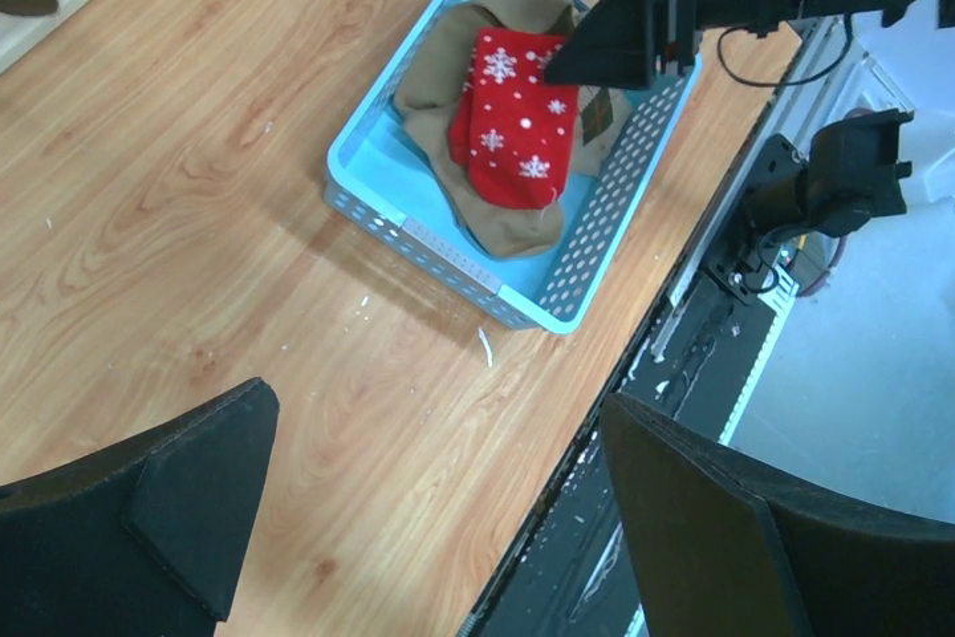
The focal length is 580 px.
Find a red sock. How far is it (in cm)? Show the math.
Location: (523, 109)
Edges: (509, 208), (531, 35)
Apparent span = √((531 − 509)² + (208 − 35)²) = 174 px
Actual span ≈ 12.6 cm
Depth = focal length × actual span ÷ apparent span = 580 × 12.6 ÷ 174 = 42.0 cm
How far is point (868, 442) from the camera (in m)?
0.614
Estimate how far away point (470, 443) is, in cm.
46.0
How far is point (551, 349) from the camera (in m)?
0.497
